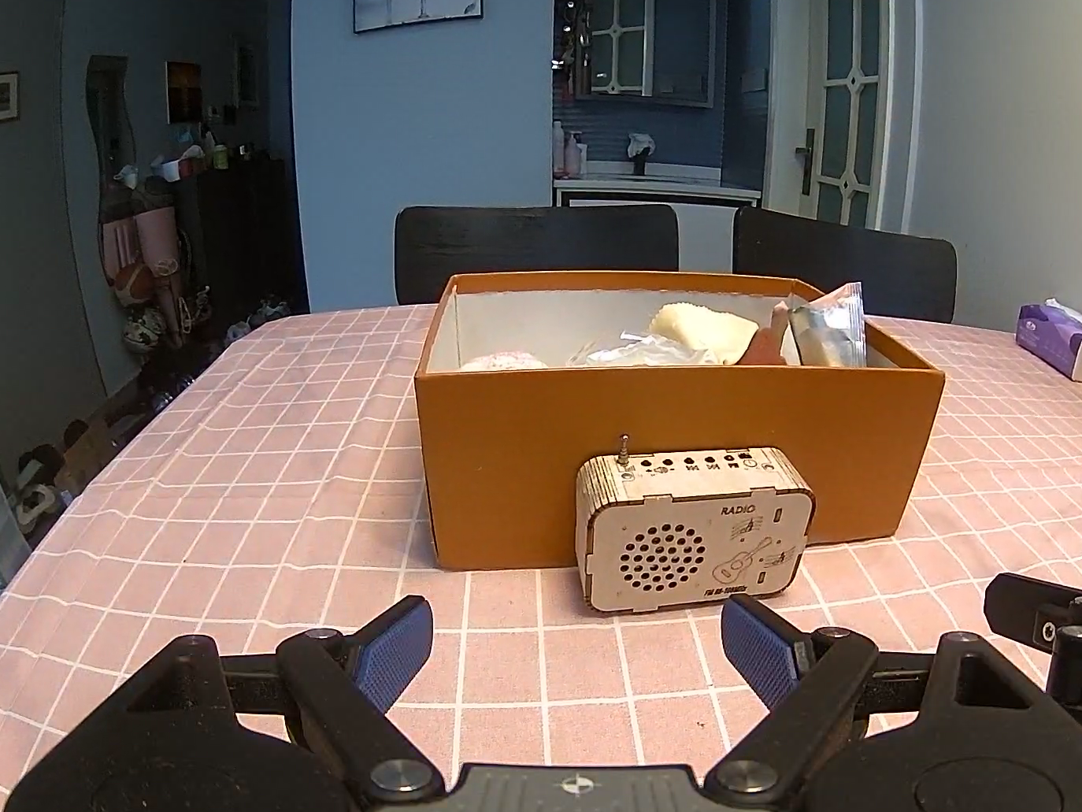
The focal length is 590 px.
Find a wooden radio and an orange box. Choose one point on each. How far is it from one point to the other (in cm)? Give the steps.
Wooden radio: at (695, 541), depth ≈ 27.5 cm
Orange box: at (676, 443), depth ≈ 28.8 cm
Offset across the image ≈ 4.8 cm
Depth offset = 28.8 − 27.5 = 1.3 cm
Distance = √(offset across the image² + depth offset²) = √(4.8² + 1.3²) = 5.0 cm
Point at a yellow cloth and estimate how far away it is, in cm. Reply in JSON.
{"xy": [703, 324], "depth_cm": 37.1}
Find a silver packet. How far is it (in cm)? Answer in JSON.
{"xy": [829, 328], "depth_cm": 36.5}
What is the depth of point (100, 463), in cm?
146.4
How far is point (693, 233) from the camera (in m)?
2.034
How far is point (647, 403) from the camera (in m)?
0.275
